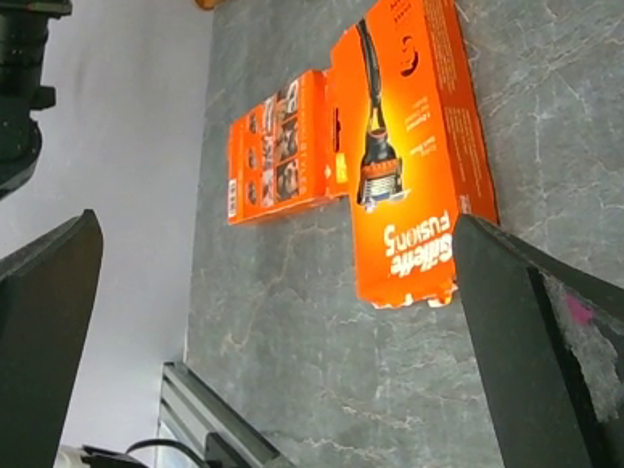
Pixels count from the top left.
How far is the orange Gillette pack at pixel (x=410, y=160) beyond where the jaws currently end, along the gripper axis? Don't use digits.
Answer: Fourteen centimetres.
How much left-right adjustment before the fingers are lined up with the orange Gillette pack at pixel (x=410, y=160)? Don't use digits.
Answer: Right seven centimetres.
